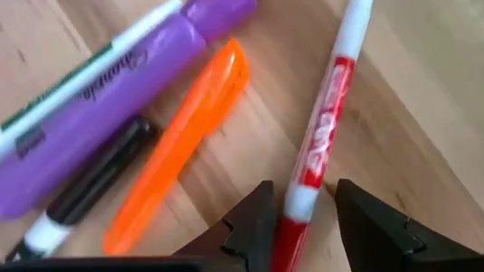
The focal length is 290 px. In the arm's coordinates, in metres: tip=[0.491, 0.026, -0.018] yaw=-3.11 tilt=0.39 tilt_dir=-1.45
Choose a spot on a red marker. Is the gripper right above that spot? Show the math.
Red marker: pixel (316, 152)
Where the gripper would land: (308, 192)
Gap right in the image ≈ 0.001 m
Gap up in the image ≈ 0.015 m
Image right, in the arm's axes = (cos(yaw), sin(yaw)) = (cos(-3.11), sin(-3.11)) = (-1.000, -0.032)
Image up, in the arm's axes = (-sin(yaw), cos(yaw)) = (0.032, -1.000)
Move = gap right · image right + gap up · image up = 0.001 · (-1.000, -0.032) + 0.015 · (0.032, -1.000) = (-0.001, -0.015) m
Goal = tip + move = (0.491, 0.026) + (-0.001, -0.015) = (0.490, 0.011) m
Distance to move = √((-0.001)² + (-0.015)²) = 0.015 m
Lined up (within 0.02 m)? 0.015 < 0.02, so yes
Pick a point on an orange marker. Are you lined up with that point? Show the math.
Orange marker: pixel (180, 143)
Where the gripper would land: (308, 192)
Gap right in the image ≈ -0.043 m
Gap up in the image ≈ 0.018 m
Image right, in the arm's axes = (cos(yaw), sin(yaw)) = (cos(-3.11), sin(-3.11)) = (-1.000, -0.032)
Image up, in the arm's axes = (-sin(yaw), cos(yaw)) = (0.032, -1.000)
Move = gap right · image right + gap up · image up = -0.043 · (-1.000, -0.032) + 0.018 · (0.032, -1.000) = (0.044, -0.017) m
Goal = tip + move = (0.491, 0.026) + (0.044, -0.017) = (0.535, 0.009) m
Distance to move = √(0.044² + (-0.017)²) = 0.047 m
Lined up (within 0.02 m)? 0.047 ≥ 0.02, so no
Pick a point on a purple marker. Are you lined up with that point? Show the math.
Purple marker: pixel (122, 89)
Where the gripper would land: (308, 192)
Gap right in the image ≈ -0.063 m
Gap up in the image ≈ 0.036 m
Image right, in the arm's axes = (cos(yaw), sin(yaw)) = (cos(-3.11), sin(-3.11)) = (-1.000, -0.032)
Image up, in the arm's axes = (-sin(yaw), cos(yaw)) = (0.032, -1.000)
Move = gap right · image right + gap up · image up = -0.063 · (-1.000, -0.032) + 0.036 · (0.032, -1.000) = (0.064, -0.034) m
Goal = tip + move = (0.491, 0.026) + (0.064, -0.034) = (0.555, -0.008) m
Distance to move = √(0.064² + (-0.034)²) = 0.072 m
Lined up (within 0.02 m)? 0.072 ≥ 0.02, so no
